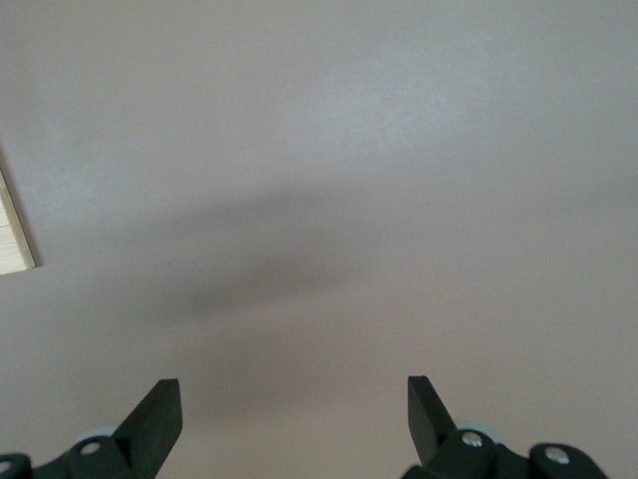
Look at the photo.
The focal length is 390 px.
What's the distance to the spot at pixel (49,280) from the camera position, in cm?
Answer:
54.1 cm
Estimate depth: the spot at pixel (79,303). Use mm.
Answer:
548 mm
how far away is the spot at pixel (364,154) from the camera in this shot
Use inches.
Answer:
19.4 in
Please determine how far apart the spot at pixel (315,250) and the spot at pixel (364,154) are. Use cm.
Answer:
14.2 cm
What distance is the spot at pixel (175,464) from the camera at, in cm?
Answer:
60.5 cm
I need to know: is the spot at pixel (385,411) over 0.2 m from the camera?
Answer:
Yes
